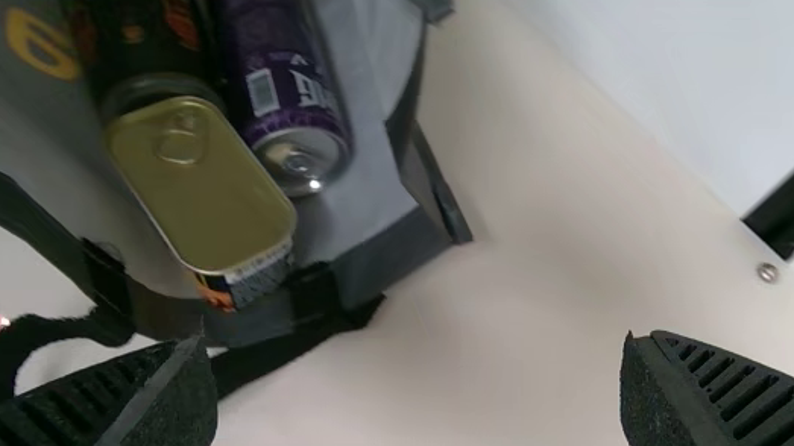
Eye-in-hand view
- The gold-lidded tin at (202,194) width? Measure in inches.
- 2.3 in
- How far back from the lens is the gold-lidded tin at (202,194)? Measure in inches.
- 10.9 in
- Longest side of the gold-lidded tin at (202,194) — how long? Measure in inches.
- 4.1 in
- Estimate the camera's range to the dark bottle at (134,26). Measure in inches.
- 11.4 in
